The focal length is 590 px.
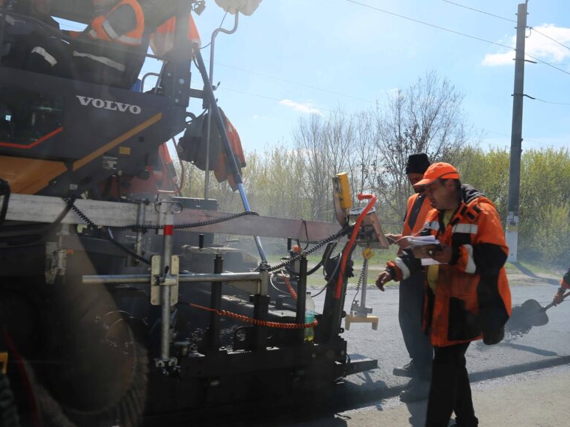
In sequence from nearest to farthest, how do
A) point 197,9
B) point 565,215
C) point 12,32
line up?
point 12,32 < point 197,9 < point 565,215

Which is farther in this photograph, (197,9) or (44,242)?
(197,9)

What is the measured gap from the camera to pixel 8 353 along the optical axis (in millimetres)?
3555

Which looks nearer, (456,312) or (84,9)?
(456,312)

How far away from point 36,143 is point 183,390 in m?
1.77

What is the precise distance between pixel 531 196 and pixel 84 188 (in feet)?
110

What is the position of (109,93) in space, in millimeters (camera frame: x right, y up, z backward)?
(-1146, 785, -3979)

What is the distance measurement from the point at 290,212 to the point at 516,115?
15.8 meters

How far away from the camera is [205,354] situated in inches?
145

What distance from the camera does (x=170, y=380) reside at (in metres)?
3.59

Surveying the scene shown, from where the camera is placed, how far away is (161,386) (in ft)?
11.7

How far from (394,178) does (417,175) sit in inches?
781

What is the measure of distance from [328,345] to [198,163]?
217 cm

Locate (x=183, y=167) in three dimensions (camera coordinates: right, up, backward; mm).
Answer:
(-963, 438, -5727)

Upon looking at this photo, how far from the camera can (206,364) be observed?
143 inches

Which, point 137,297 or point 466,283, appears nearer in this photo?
point 466,283

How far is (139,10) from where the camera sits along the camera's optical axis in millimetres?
4354

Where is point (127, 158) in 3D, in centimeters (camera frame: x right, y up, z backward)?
(-107, 37, -412)

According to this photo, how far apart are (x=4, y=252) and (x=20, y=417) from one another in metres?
1.00

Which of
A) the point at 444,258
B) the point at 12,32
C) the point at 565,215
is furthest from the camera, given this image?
the point at 565,215

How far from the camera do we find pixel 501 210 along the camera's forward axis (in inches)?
1226

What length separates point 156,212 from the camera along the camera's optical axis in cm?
352

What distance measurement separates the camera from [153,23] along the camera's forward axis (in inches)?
188
